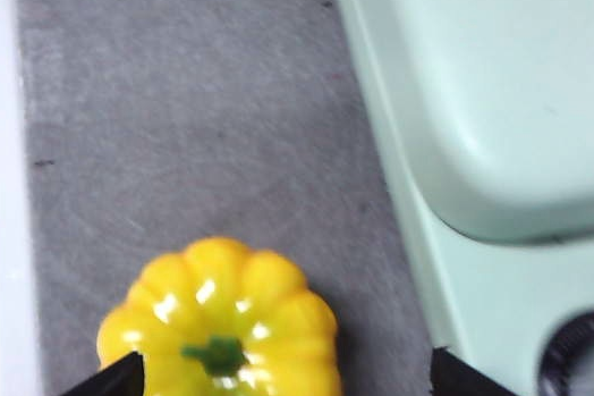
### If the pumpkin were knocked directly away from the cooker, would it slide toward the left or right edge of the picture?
left

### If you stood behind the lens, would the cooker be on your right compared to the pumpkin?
yes

